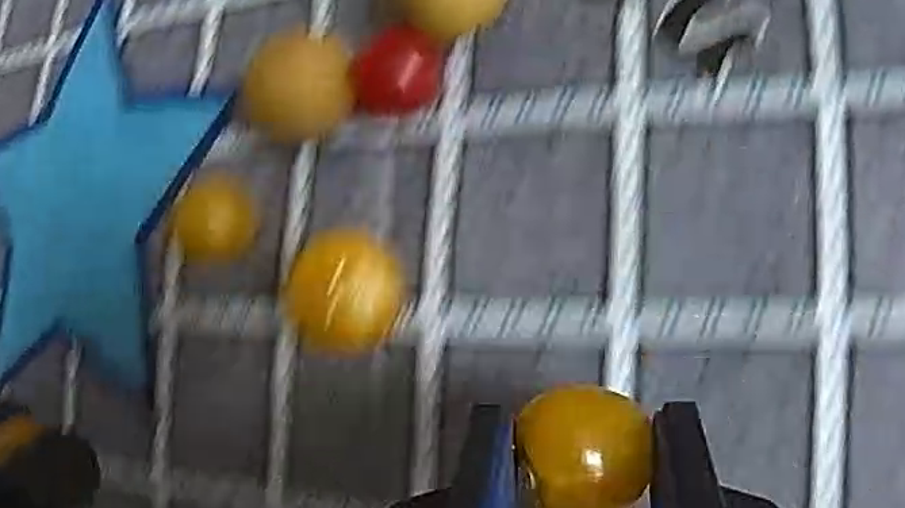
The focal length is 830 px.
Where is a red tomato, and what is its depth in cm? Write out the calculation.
Location: (398, 72)
Opposite edges: (396, 24), (396, 114)
Size in the image = 114 - 24 = 90 px
Physical size ≈ 1.9 cm
Distance = focal length × physical size / size in the image = 830 × 1.9 / 90 = 17.5 cm
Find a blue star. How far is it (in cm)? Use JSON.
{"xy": [75, 193], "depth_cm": 21.3}
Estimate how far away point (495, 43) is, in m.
0.177
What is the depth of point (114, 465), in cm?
19.0
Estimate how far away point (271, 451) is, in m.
0.175
